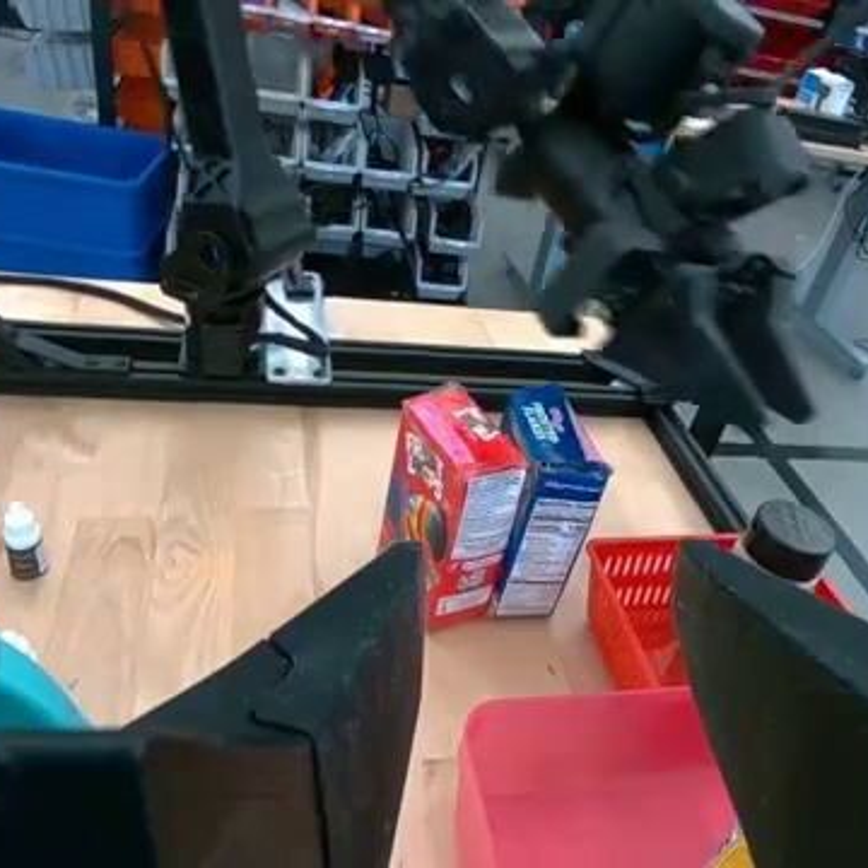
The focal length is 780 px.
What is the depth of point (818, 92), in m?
2.417
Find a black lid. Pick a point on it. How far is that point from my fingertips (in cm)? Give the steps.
Where the fingertips would meet: pixel (547, 571), depth: about 10.9 cm
Black lid: pixel (792, 541), depth: about 41.5 cm
Forward = object depth - fingertip depth = 41.5 - 10.9 = 30.6 cm
Right of the fingertips: about 16.1 cm
Down from the fingertips: about 3.6 cm
Straight-line distance = sqrt(forward^2 + right^2 + down^2) = sqrt(30.6^2 + 16.1^2 + 3.6^2) = 34.8 cm
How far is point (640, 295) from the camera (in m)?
0.344
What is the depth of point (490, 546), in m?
0.434
